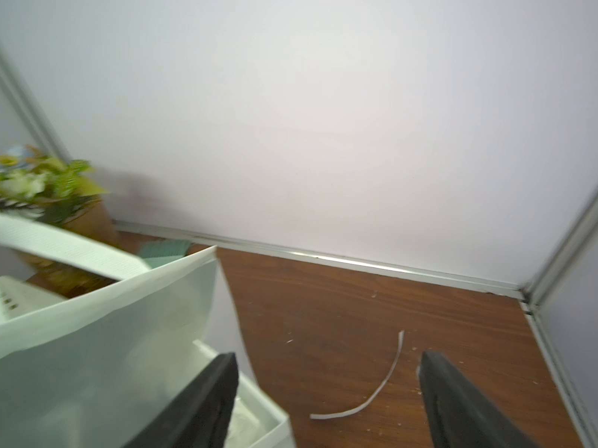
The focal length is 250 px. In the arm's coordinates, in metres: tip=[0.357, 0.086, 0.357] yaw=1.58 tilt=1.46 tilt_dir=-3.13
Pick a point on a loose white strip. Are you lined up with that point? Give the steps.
Loose white strip: at (383, 383)
Going straight down, the gripper lands: below the picture
Gap right in the picture ≈ 0.092 m
Gap up in the picture ≈ 0.165 m
Picture right, in the arm's axes = (cos(yaw), sin(yaw)) = (cos(1.58), sin(1.58)) = (-0.009, 1.000)
Picture up, in the arm's axes = (-sin(yaw), cos(yaw)) = (-1.000, -0.009)
Move = gap right · picture right + gap up · picture up = 0.092 · (-0.009, 1.000) + 0.165 · (-1.000, -0.009) = (-0.166, 0.091) m
Target = tip + move = (0.357, 0.086) + (-0.166, 0.091) = (0.191, 0.177) m
Distance to move = √((-0.166)² + 0.091²) = 0.189 m
Lined up (within 0.02 m)? 0.189 ≥ 0.02, so no
